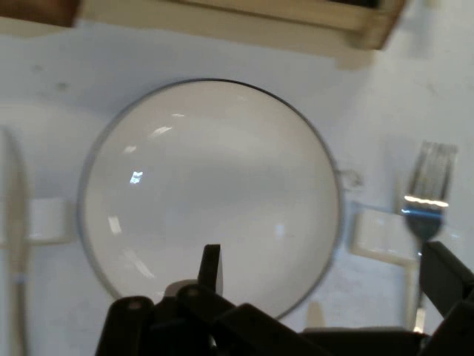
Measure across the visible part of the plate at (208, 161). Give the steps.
Physical size ≈ 18.8 cm
Edges: (82, 178), (339, 209)
Size in pixels = √((339 − 82)² + (209 − 178)²) = 259 px
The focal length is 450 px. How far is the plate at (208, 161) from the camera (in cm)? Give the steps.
Depth = focal length × physical size / size in pixels = 450 × 18.8 / 259 = 32.7 cm
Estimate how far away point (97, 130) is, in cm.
36.1
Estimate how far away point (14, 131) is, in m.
0.362
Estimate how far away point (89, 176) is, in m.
0.318
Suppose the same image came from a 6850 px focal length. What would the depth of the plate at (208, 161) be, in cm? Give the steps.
Depth = focal length × physical size / size in pixels = 6850 × 18.8 / 259 = 497.2 cm
